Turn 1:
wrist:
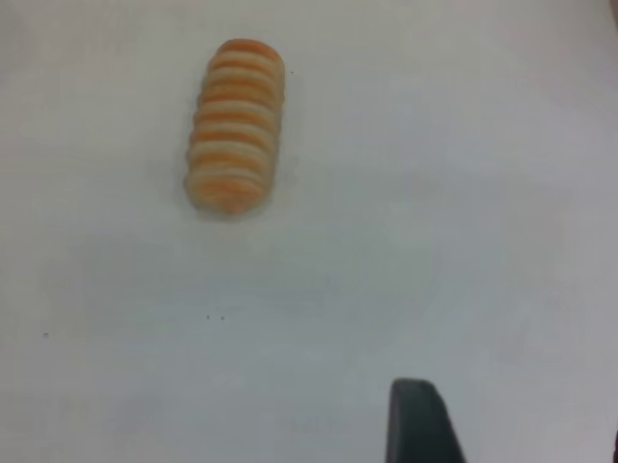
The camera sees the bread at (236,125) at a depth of 46 cm.
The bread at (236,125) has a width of 7 cm.
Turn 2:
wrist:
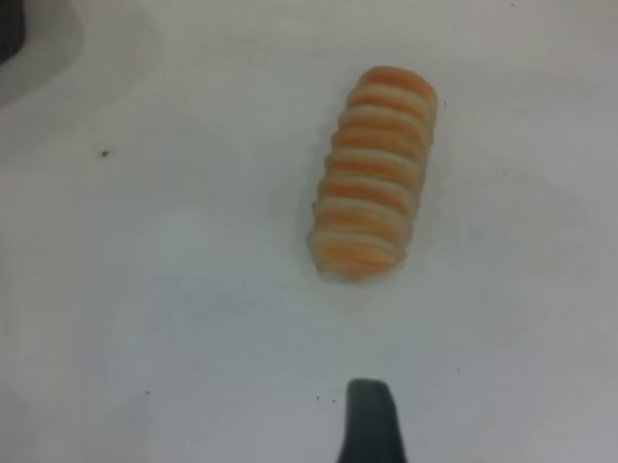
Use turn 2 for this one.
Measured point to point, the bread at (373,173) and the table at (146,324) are 18 cm apart.
